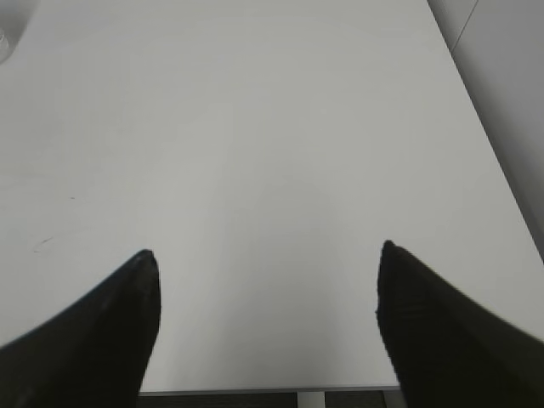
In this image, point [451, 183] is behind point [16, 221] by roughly 2.5 in.
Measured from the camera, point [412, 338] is 3.8 in away.
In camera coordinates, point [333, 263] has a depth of 14.4 in.
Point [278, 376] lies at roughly 12.2 in from the camera.
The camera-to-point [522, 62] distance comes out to 18.4 in.
